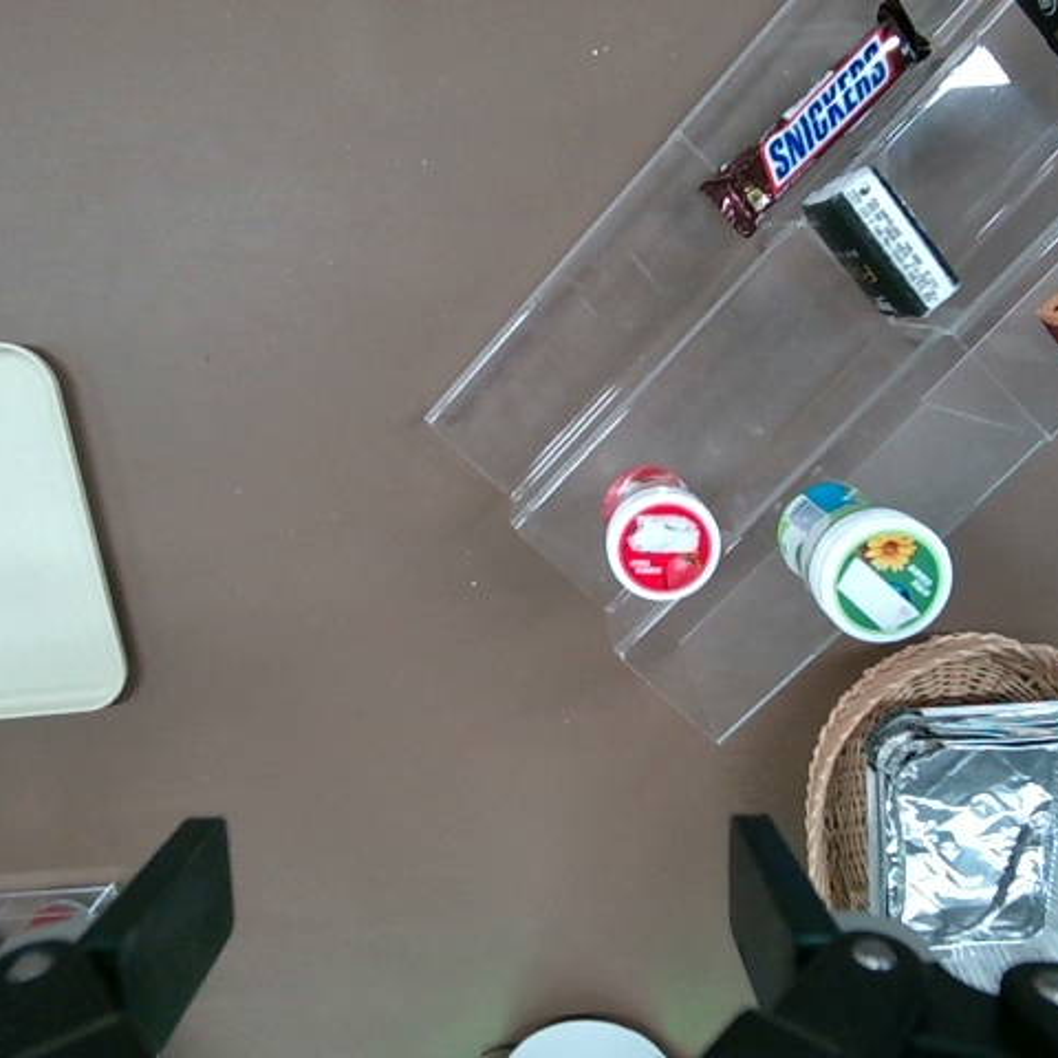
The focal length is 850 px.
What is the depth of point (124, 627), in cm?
61.4
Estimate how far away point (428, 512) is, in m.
0.59
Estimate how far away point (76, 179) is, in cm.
54.0
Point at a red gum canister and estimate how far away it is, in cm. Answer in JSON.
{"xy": [662, 534], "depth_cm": 40.8}
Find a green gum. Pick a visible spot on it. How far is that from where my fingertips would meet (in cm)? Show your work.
Where the fingertips would meet: at (483, 822), depth ≈ 15.5 cm
Green gum: at (871, 565), depth ≈ 34.9 cm
Forward = object depth − fingertip depth = 34.9 − 15.5 = 19.4 cm
Right of the fingertips ≈ 14.7 cm
Down from the fingertips ≈ -3.9 cm
Straight-line distance = √(forward² + right² + down²) = √(19.4² + 14.7² + (-3.9)²) = 24.7 cm
